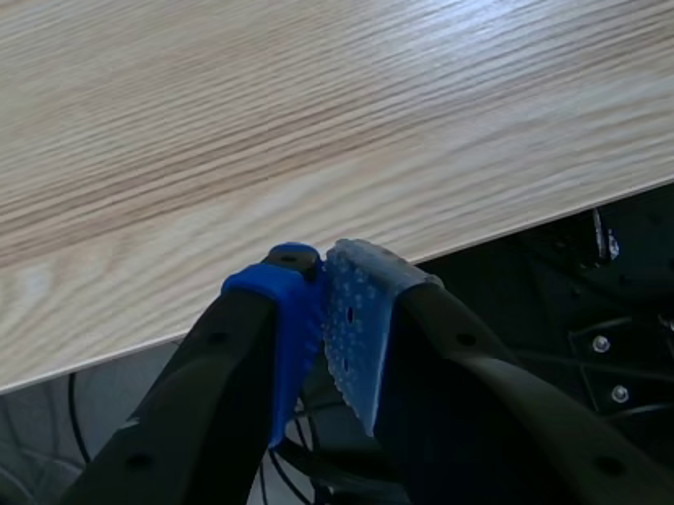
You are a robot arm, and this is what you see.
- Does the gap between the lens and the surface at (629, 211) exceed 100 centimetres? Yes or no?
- no
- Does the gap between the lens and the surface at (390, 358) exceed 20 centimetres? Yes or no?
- no
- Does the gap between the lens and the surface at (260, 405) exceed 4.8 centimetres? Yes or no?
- yes
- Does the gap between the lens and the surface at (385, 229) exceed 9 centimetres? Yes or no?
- yes
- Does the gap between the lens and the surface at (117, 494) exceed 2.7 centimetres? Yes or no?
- yes
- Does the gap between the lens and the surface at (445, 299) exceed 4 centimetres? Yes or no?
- yes
